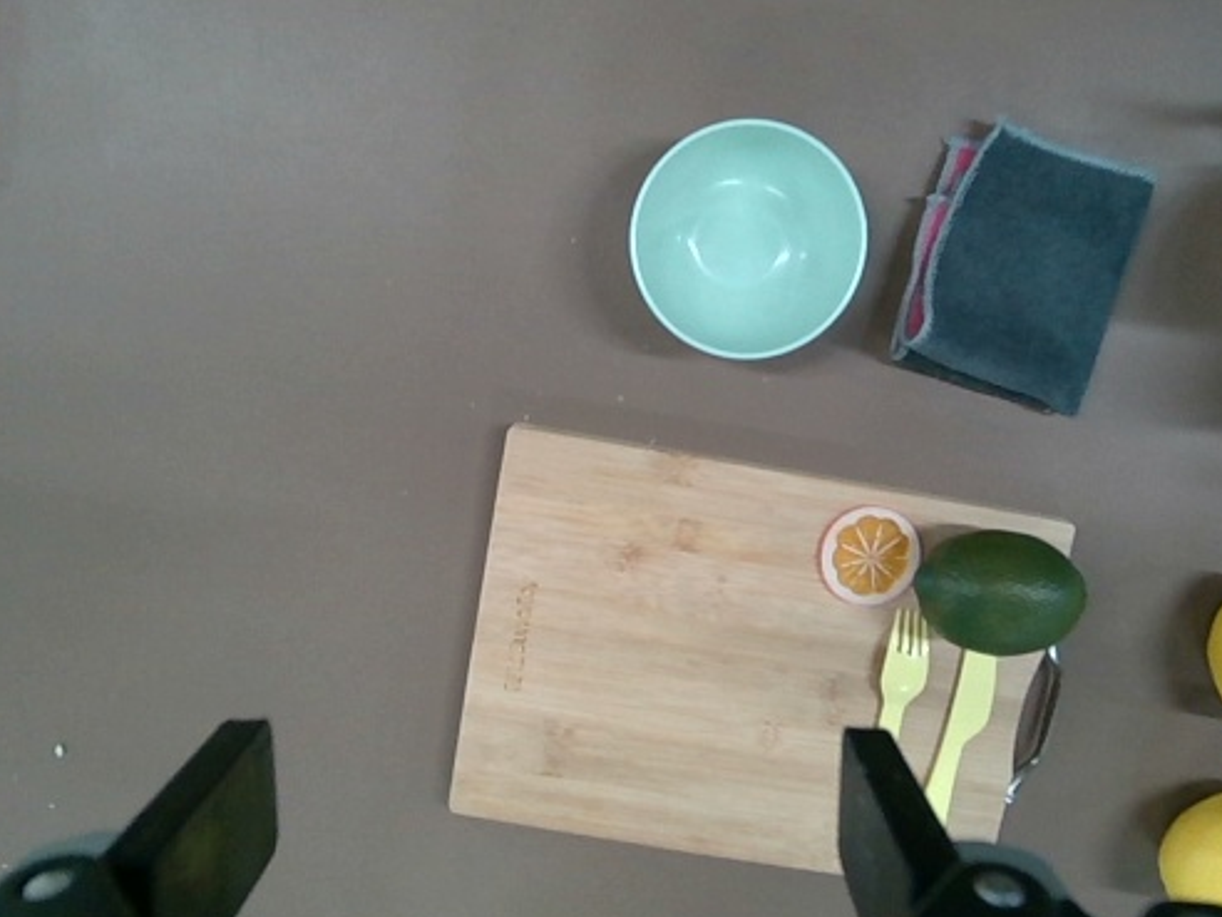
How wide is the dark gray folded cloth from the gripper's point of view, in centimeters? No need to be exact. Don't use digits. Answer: eleven centimetres
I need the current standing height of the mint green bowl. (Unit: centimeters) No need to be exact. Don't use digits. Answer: five centimetres
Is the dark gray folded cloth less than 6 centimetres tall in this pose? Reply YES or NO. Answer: YES
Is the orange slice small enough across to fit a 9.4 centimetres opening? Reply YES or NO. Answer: YES
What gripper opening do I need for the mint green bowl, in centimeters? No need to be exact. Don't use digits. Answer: twelve centimetres
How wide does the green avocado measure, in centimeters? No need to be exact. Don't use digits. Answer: nine centimetres
